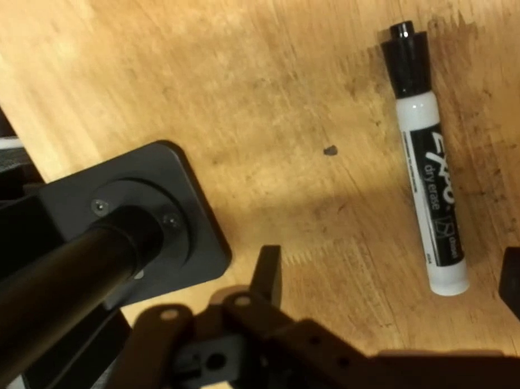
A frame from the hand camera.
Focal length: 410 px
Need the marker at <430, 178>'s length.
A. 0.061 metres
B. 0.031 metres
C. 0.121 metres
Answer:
C. 0.121 metres
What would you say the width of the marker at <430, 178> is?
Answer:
0.016 metres.
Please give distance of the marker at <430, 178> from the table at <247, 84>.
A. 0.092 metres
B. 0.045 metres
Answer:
A. 0.092 metres
